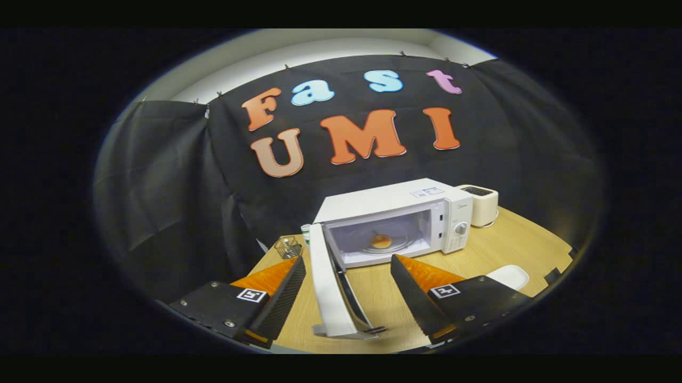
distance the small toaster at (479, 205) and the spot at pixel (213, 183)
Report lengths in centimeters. around 138.8 centimeters
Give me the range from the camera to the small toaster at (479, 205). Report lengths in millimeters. around 506 millimeters
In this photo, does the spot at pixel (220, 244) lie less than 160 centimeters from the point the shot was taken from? yes
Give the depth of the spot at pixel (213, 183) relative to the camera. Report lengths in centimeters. around 87.1 centimeters
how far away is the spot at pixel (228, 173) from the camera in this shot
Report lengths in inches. around 36.9 inches
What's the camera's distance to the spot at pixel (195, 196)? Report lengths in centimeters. around 75.0 centimeters
